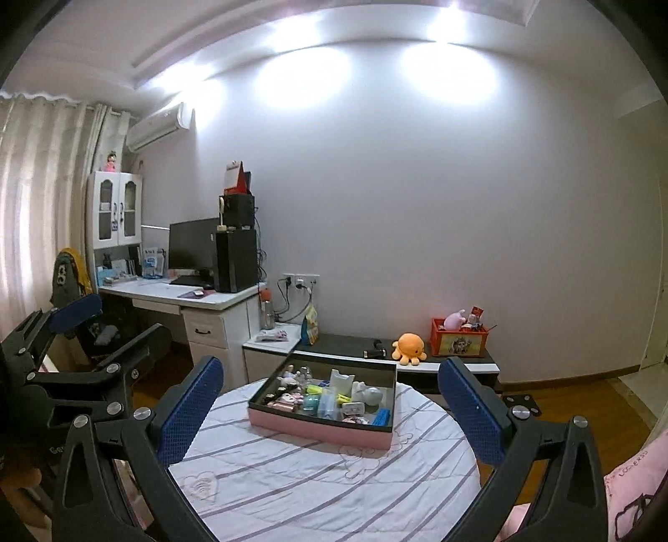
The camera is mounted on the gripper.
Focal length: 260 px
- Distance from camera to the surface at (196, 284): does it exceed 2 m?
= no
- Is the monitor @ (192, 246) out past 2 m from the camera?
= no
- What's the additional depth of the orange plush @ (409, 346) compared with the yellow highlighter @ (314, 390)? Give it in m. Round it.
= 0.7
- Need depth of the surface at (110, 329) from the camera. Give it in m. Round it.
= 1.4
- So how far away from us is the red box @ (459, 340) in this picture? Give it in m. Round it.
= 1.3
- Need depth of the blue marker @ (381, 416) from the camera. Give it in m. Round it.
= 0.5
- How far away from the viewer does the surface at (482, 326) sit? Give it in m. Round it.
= 1.3
